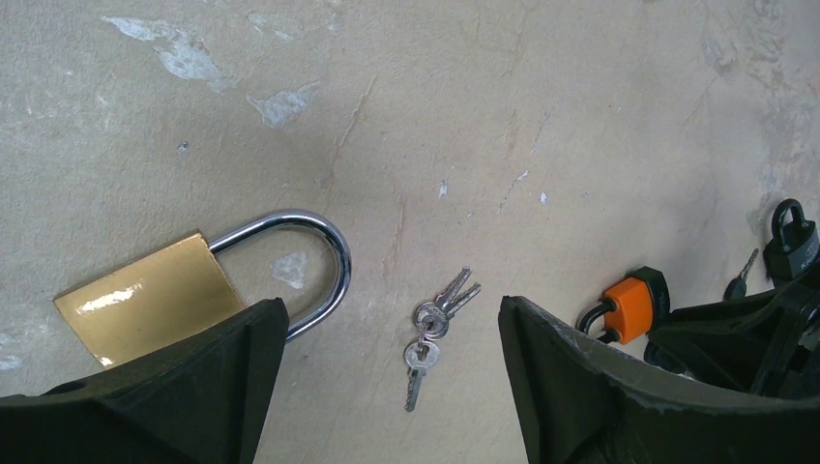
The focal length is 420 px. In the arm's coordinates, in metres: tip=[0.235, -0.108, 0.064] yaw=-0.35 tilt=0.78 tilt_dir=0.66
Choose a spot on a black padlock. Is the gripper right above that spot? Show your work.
Black padlock: pixel (790, 253)
Where the gripper would land: (347, 270)
Error right in the picture ≈ 0.420 m
Error up in the picture ≈ -0.035 m (measured in the arm's xy plane; from this camera angle, the point appears above the landing spot)
Picture right, in the arm's axes = (cos(yaw), sin(yaw)) = (cos(-0.35), sin(-0.35)) = (0.939, -0.343)
Picture up, in the arm's axes = (-sin(yaw), cos(yaw)) = (0.343, 0.939)
Move = error right × picture right + error up × picture up = 0.420 × (0.939, -0.343) + (-0.035) × (0.343, 0.939) = (0.382, -0.177) m
Target = tip + move = (0.235, -0.108) + (0.382, -0.177) = (0.617, -0.285) m
Length of the move = √(0.382² + (-0.177)²) = 0.421 m
Lined up (within 0.02 m)? 0.421 ≥ 0.02, so no
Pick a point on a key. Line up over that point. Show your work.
Key: pixel (423, 352)
Where the gripper would land: (347, 270)
Error right in the picture ≈ 0.043 m
Error up in the picture ≈ -0.053 m
Picture right, in the arm's axes = (cos(yaw), sin(yaw)) = (cos(-0.35), sin(-0.35)) = (0.939, -0.343)
Picture up, in the arm's axes = (-sin(yaw), cos(yaw)) = (0.343, 0.939)
Move = error right × picture right + error up × picture up = 0.043 × (0.939, -0.343) + (-0.053) × (0.343, 0.939) = (0.022, -0.065) m
Target = tip + move = (0.235, -0.108) + (0.022, -0.065) = (0.257, -0.173) m
Length of the move = √(0.022² + (-0.065)²) = 0.069 m
Lined up to begin with (within 0.02 m)? 0.069 ≥ 0.02, so no
